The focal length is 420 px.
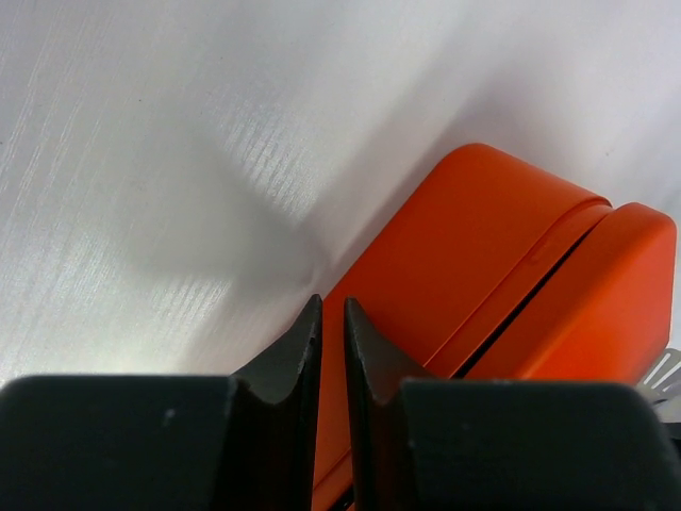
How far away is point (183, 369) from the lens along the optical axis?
0.15 m

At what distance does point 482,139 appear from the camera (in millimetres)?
163

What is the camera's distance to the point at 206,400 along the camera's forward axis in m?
0.03

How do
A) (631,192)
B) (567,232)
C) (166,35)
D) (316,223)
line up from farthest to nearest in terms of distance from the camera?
(631,192) → (316,223) → (567,232) → (166,35)

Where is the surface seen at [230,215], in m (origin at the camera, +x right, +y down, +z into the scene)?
(-0.034, -0.013, 0.128)

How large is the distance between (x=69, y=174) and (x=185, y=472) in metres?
0.10

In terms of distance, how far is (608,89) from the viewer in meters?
0.18

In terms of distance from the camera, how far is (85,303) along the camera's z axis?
4.72 inches

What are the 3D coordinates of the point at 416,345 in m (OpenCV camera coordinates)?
(0.024, 0.028, 0.131)

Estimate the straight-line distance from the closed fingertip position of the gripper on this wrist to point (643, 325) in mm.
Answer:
123

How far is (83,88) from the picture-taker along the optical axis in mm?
94

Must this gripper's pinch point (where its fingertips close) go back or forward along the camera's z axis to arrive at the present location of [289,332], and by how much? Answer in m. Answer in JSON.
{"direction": "back", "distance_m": 0.040}

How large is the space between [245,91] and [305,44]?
2.1cm

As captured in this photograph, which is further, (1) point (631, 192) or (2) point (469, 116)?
(1) point (631, 192)

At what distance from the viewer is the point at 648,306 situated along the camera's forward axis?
152 millimetres

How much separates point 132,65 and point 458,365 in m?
0.12

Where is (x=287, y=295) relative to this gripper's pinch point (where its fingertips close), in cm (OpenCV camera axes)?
(-1.7, -0.4, 0.6)

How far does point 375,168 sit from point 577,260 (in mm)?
69

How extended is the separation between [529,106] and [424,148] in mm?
52

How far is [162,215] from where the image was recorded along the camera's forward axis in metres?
0.12

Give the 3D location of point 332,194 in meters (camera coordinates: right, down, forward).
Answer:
(-0.003, -0.022, 0.142)

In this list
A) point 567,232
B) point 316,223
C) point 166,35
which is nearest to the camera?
point 166,35

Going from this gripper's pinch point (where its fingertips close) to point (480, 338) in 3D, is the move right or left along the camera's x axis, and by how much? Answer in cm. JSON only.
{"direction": "right", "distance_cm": 4.4}

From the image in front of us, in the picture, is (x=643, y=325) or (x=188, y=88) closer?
(x=188, y=88)

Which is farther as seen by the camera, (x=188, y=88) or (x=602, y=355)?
(x=602, y=355)

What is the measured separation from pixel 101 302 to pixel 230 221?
0.145ft

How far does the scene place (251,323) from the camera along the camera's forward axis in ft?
0.51
